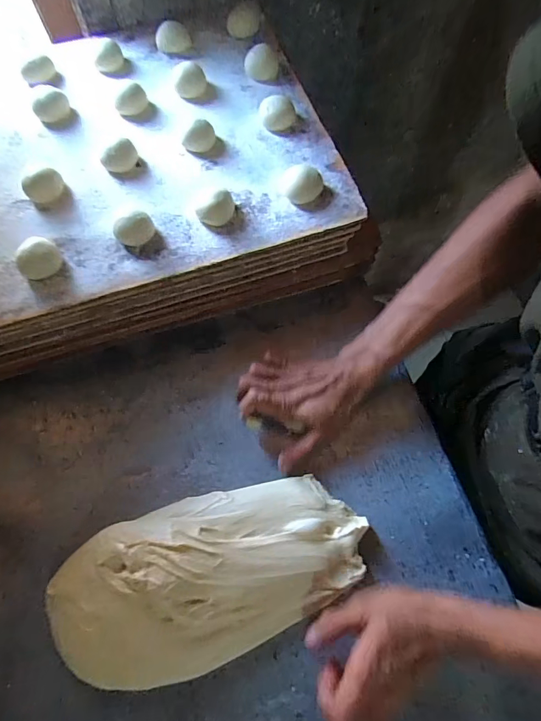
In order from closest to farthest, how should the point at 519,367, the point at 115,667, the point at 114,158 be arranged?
the point at 115,667 < the point at 519,367 < the point at 114,158

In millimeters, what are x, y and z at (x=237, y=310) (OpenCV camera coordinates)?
(-43, -65, 534)

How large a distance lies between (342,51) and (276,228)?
21.23 inches

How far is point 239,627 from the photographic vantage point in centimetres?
38.3

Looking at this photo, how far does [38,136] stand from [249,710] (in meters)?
0.68

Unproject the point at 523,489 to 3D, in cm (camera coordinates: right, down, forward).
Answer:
(24.3, 12.4, 39.5)

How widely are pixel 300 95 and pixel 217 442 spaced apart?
0.46m

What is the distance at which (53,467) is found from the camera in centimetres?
47.4

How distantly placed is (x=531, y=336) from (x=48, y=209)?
51.4 centimetres

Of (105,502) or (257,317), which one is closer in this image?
(105,502)

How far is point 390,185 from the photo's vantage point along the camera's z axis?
1.14m

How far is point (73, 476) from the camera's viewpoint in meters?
0.47

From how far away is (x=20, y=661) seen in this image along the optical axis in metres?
0.40

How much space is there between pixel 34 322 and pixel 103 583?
27.2cm

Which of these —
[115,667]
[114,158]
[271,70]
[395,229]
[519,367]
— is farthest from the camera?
[395,229]

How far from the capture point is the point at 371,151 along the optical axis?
1008mm

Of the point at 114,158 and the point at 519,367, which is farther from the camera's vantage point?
the point at 114,158

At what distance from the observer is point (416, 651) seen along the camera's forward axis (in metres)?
0.34

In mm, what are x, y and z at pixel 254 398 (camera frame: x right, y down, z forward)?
(-17, 40, 436)

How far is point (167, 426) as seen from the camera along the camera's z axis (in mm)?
479

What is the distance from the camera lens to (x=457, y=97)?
3.059 ft

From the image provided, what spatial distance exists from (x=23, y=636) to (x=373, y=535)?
368 mm

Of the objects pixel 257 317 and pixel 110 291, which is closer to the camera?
pixel 110 291
